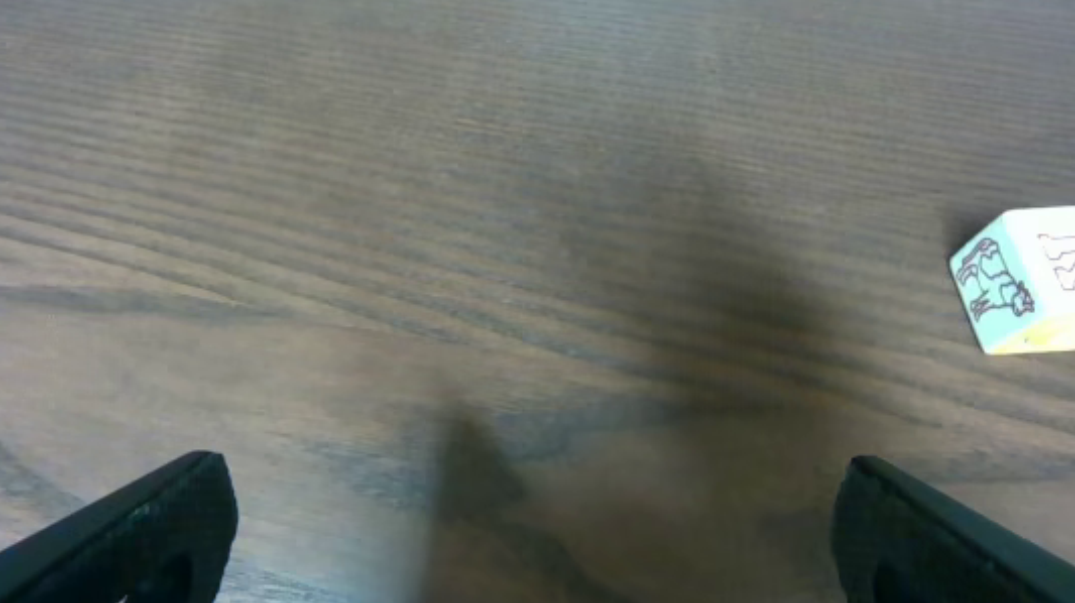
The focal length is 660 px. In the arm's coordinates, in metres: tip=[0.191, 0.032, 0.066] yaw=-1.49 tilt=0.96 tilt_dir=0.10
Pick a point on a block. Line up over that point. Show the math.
Block: at (1057, 287)
Going straight down, the gripper lands at: (529, 543)
Gap right in the picture ≈ 0.132 m
Gap up in the picture ≈ 0.056 m
Picture right, in the arm's axes = (cos(yaw), sin(yaw)) = (cos(-1.49), sin(-1.49)) = (0.081, -0.997)
Picture up, in the arm's axes = (-sin(yaw), cos(yaw)) = (0.997, 0.081)
Move = gap right × picture right + gap up × picture up = 0.132 × (0.081, -0.997) + 0.056 × (0.997, 0.081) = (0.067, -0.127) m
Goal = tip + move = (0.191, 0.032) + (0.067, -0.127) = (0.258, -0.095) m
Distance to move = √(0.067² + (-0.127)²) = 0.144 m
Lined up before the move (within 0.02 m)? 0.144 ≥ 0.02, so no
